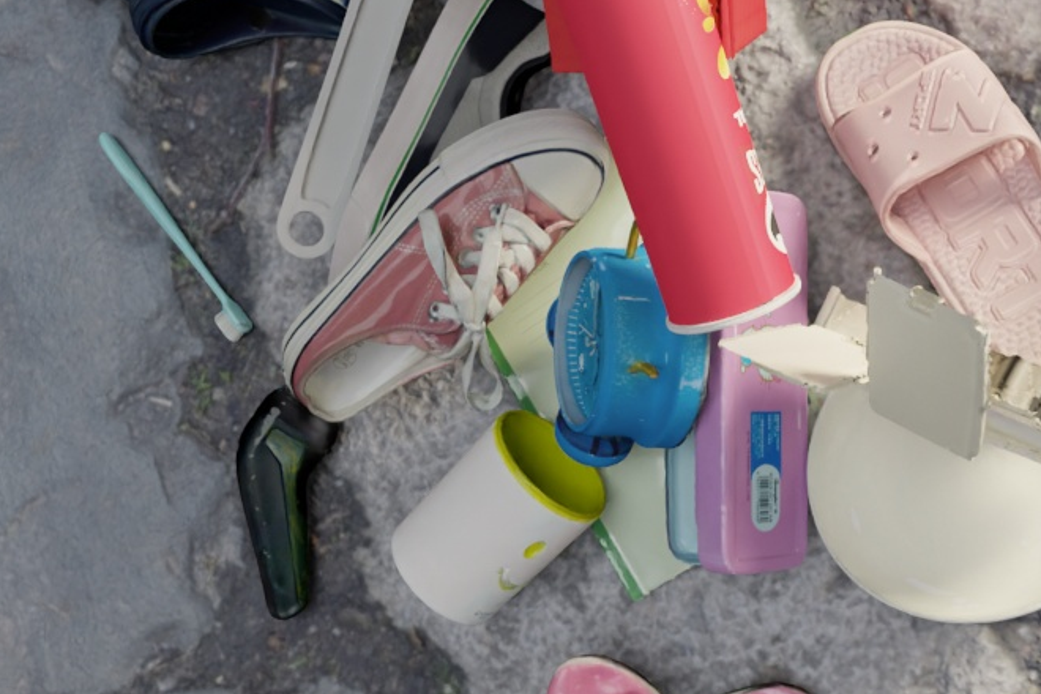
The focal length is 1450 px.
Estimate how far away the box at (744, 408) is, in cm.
81.8
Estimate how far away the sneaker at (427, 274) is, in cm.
83.9
